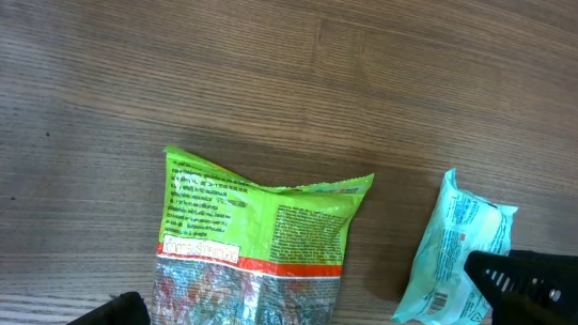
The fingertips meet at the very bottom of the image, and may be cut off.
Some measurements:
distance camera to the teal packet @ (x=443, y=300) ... 10 in.
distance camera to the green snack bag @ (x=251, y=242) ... 9 in.
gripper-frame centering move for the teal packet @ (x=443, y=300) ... 4 in to the right / 5 in down.
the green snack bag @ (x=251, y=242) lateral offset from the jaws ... 2 in to the left.
